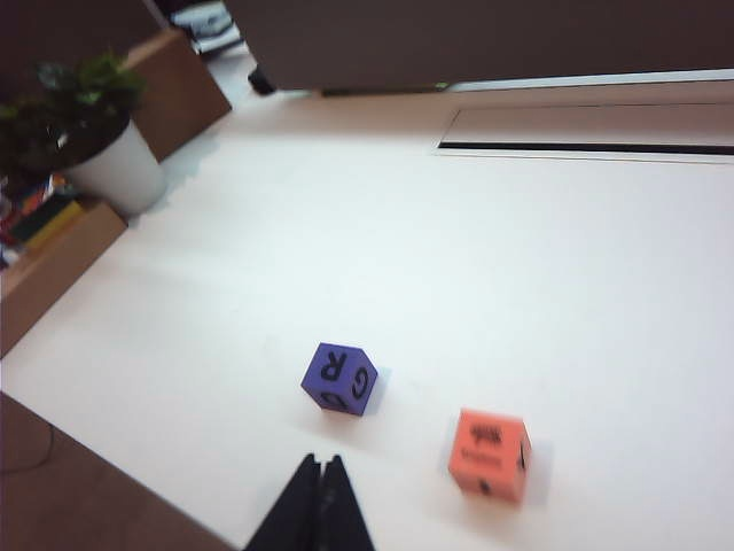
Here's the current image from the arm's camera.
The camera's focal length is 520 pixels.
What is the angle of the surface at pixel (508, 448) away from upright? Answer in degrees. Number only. 88
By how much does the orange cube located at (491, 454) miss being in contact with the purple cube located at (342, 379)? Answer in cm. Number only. 11.1
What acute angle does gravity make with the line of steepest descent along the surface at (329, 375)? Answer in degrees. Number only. 89
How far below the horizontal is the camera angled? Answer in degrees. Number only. 44
